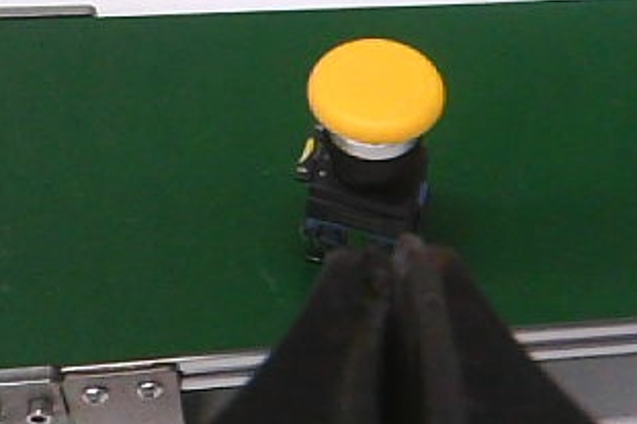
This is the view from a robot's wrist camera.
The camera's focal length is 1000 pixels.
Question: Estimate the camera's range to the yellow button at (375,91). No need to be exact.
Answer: 0.28 metres

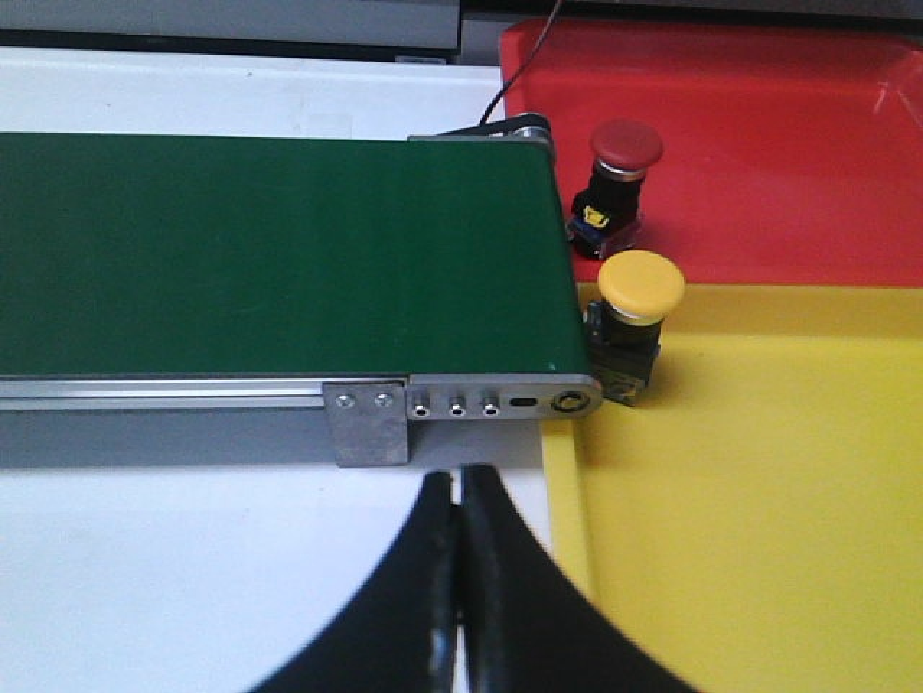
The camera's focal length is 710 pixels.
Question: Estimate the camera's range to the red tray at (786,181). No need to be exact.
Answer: 0.48 metres

